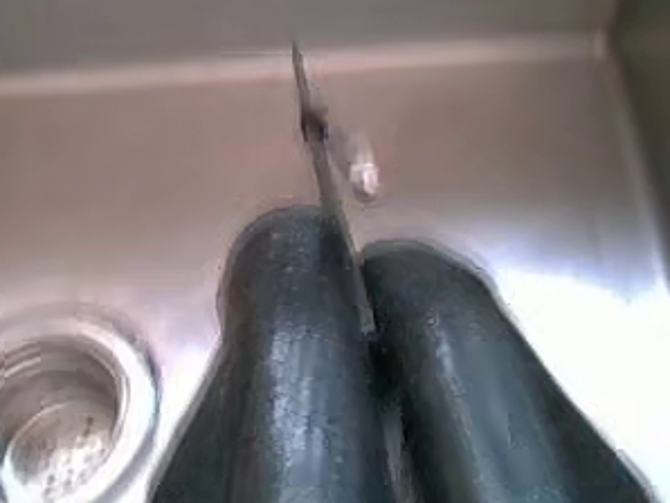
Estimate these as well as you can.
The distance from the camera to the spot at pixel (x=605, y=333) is 36 cm.
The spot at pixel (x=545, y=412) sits 7 cm from the camera.
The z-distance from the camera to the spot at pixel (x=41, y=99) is 47 cm.
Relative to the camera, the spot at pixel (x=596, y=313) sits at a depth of 37 cm.
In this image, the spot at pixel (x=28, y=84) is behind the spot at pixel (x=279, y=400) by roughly 41 cm.
